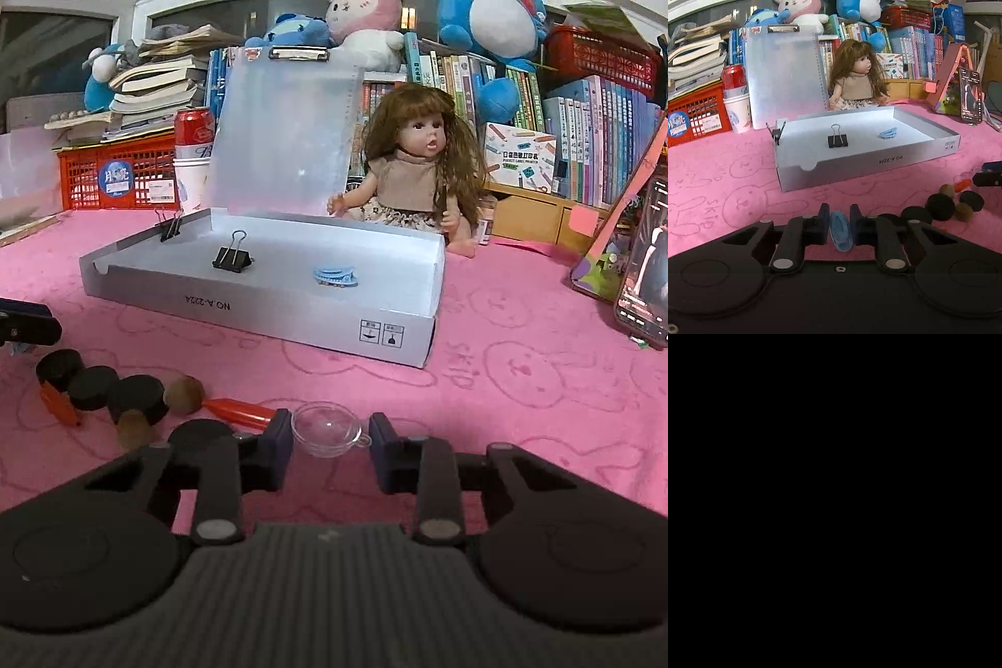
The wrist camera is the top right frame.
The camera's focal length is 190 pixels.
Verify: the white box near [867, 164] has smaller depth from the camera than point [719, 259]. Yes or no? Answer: no
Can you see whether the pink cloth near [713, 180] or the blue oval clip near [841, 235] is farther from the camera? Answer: The pink cloth is further.
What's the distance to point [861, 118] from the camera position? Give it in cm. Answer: 45.0 centimetres or so.
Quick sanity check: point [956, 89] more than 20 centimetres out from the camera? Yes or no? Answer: yes
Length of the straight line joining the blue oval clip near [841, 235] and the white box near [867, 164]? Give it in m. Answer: They're about 0.123 metres apart.
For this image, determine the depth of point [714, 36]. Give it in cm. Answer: It's about 35.5 centimetres away.
